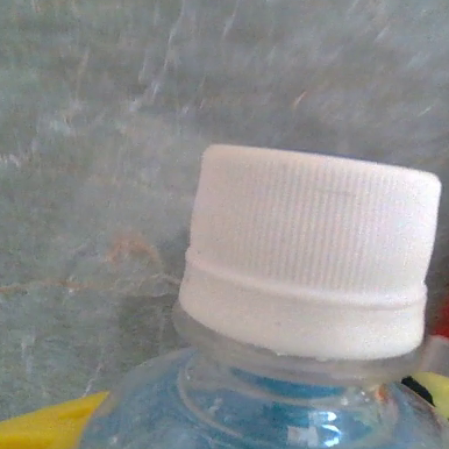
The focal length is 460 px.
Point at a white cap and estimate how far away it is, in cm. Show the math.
Pixel: (307, 257)
Opposite edges: (296, 354), (320, 155)
Apparent size = √((320 − 296)² + (354 − 155)²) = 200 px
Physical size ≈ 2.6 cm
Distance = focal length × physical size ÷ apparent size = 460 × 2.6 ÷ 200 = 6.0 cm
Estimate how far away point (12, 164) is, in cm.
16.6
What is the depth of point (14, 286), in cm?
16.4
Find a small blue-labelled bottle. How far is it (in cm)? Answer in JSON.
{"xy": [287, 412], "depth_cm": 6.0}
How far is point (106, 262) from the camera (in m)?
0.169
